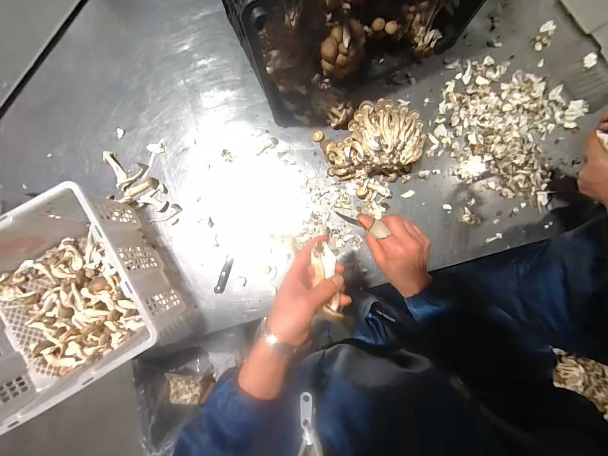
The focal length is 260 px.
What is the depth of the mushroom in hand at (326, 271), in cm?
34.4
